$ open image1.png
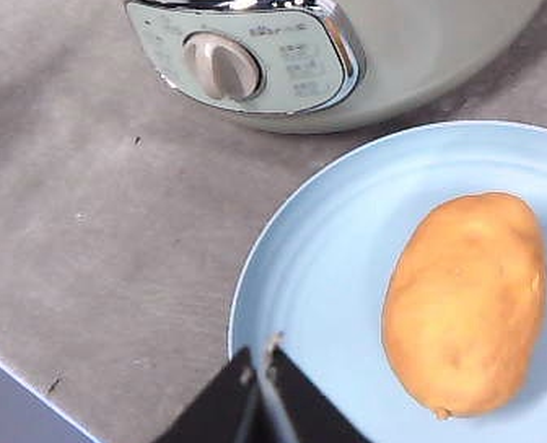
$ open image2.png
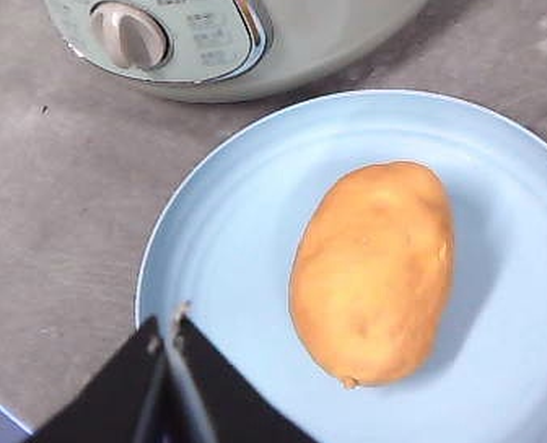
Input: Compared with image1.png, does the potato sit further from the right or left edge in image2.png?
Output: Right
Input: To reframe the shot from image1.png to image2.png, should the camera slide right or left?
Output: Right
